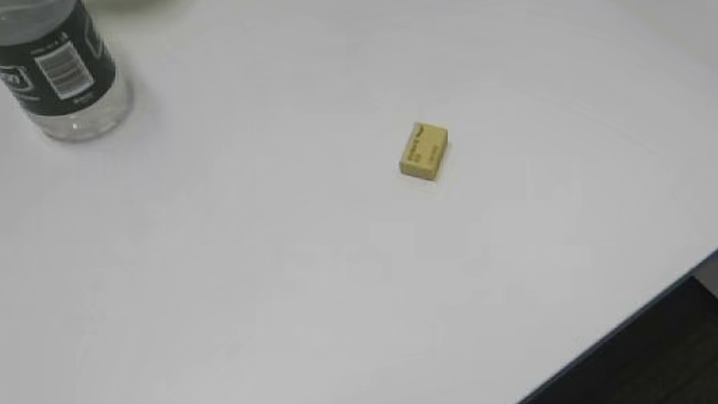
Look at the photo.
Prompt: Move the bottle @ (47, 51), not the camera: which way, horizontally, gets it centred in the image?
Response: right

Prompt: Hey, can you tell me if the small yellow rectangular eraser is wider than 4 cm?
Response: no

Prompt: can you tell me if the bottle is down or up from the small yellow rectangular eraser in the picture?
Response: up

